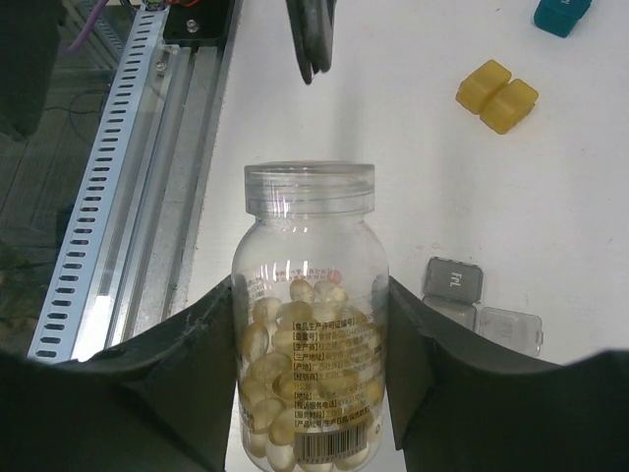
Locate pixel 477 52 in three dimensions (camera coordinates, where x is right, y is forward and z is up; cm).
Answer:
(15.8, 37.3, 18.3)

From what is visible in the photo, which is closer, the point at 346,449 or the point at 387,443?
the point at 346,449

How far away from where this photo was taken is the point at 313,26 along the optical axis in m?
0.094

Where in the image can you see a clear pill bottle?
[311,334]

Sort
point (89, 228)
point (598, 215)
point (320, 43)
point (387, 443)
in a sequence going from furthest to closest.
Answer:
point (89, 228)
point (598, 215)
point (387, 443)
point (320, 43)

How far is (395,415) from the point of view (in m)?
0.116

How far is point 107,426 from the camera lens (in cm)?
5.5

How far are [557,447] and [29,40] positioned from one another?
17.0 centimetres

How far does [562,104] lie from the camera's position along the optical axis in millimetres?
344

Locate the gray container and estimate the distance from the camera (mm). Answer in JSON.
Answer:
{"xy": [452, 285], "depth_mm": 274}

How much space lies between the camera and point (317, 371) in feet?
0.351

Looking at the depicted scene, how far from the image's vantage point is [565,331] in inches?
10.93

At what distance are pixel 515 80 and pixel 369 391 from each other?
324 mm

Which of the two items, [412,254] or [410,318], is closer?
[410,318]

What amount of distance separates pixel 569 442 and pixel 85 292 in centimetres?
36.4

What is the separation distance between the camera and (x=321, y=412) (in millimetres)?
109

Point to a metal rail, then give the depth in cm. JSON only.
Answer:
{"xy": [119, 177], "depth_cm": 36.4}

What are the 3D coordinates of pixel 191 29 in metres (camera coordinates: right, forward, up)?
(-0.135, 0.410, 0.227)

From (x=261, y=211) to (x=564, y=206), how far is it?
0.980ft

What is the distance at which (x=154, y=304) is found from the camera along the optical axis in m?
0.318

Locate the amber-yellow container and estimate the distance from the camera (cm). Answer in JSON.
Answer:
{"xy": [500, 95], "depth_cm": 32.8}

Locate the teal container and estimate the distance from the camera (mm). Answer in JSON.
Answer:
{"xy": [562, 16], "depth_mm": 358}
